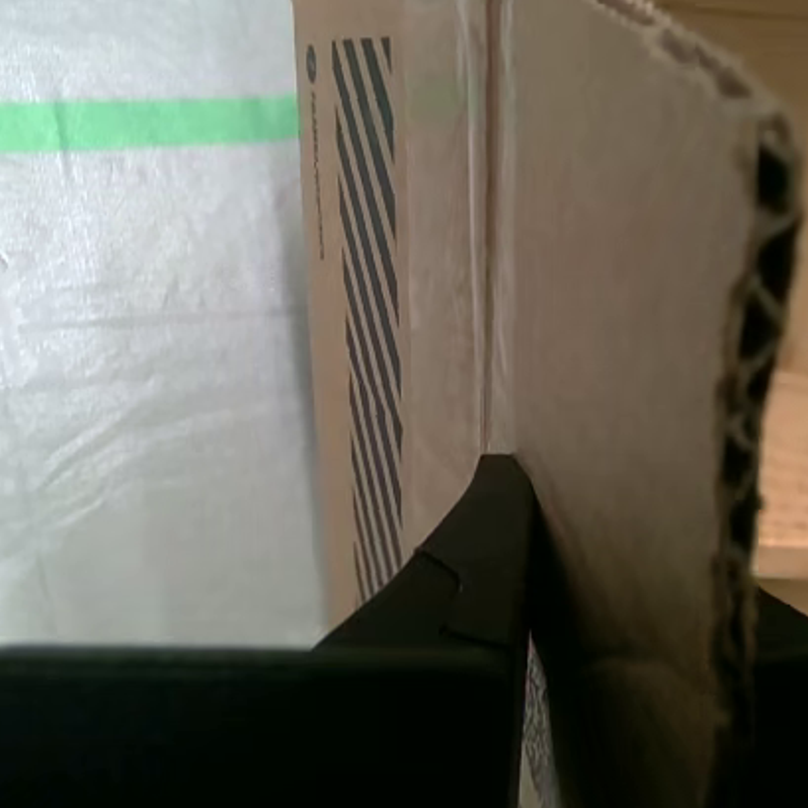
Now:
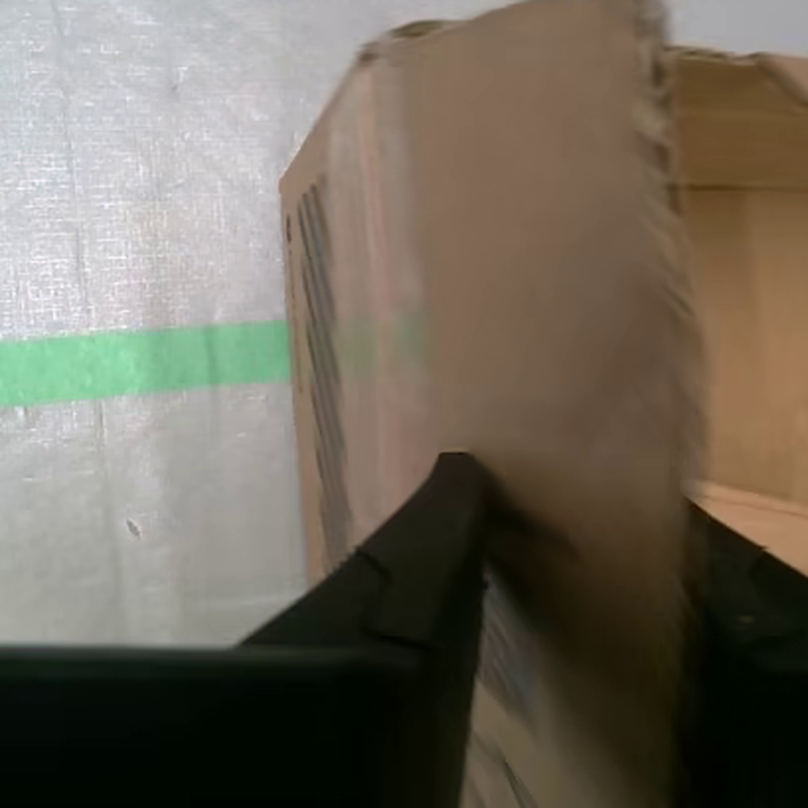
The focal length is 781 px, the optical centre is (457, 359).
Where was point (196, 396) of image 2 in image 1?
[49, 157]
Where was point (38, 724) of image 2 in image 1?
on the gripper
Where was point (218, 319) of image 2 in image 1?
[65, 96]
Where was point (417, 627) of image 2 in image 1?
on the gripper
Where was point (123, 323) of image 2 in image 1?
out of view
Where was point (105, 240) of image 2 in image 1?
out of view
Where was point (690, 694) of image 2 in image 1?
on the gripper
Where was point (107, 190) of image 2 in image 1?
out of view
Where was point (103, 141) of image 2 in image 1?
out of view
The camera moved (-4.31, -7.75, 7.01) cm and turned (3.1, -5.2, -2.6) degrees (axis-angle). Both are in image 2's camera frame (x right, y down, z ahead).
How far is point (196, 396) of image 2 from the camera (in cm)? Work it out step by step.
In image 1: (49, 157)
Lens distortion: small
With the camera's turn undone = (49, 157) rotated by (-3.1, 5.2, 2.6) degrees = (148, 193)
Disparity in y = 193 − 396 = -203 px
Pixels from centre = 193 − 359 = -166 px
Depth = (focal length × move down − pixels from centre × move ahead) ÷ disparity = (781 × (-7.75) − (-166) × 7.01) ÷ (-203) = (-6052.75 − (-1163.66)) ÷ (-203) = -4889.09 ÷ (-203) = 24.1 cm
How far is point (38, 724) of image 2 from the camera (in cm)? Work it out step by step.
In image 1: it moves with the camera, so can't triangulate
Depth by eye ≈ 3.5 cm
